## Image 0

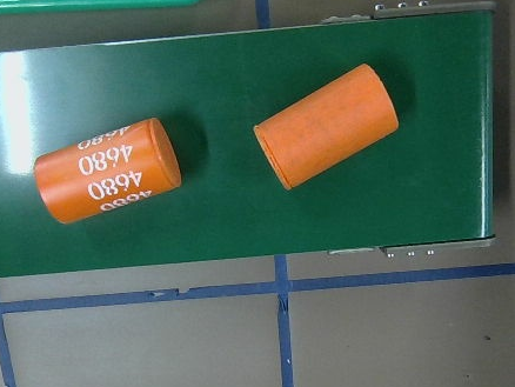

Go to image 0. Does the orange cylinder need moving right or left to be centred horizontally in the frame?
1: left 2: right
2
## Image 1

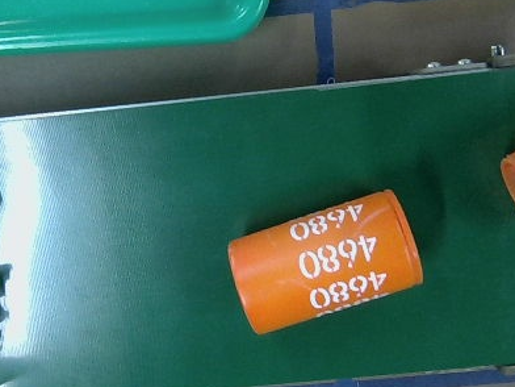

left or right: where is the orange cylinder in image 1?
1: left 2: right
2
